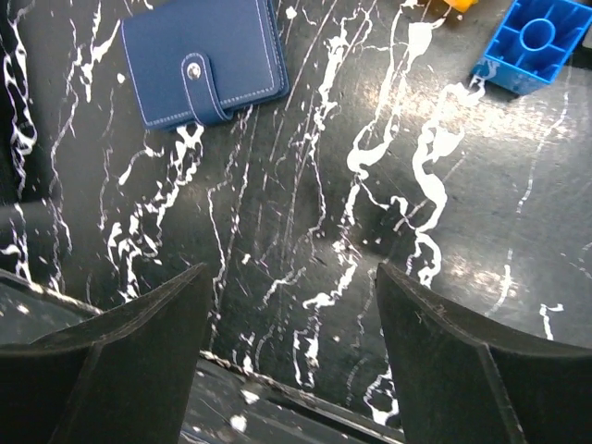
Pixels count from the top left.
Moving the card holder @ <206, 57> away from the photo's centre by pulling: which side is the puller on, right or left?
left
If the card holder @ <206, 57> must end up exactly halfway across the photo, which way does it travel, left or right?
right
